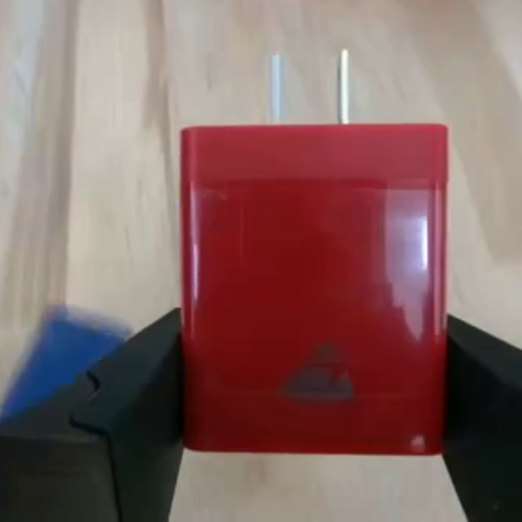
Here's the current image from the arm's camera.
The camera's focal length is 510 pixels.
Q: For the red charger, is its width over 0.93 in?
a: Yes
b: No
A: a
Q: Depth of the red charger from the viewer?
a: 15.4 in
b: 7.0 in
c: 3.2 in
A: c
